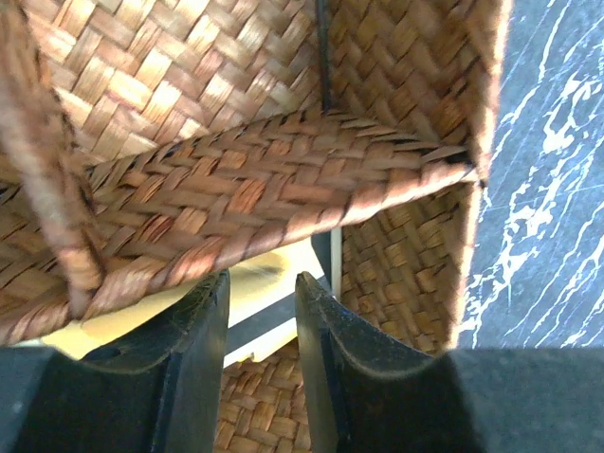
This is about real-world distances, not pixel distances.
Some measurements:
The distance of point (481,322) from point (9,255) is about 28.9 centimetres.
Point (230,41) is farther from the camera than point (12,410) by 10.8 centimetres.
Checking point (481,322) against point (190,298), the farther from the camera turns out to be point (481,322).
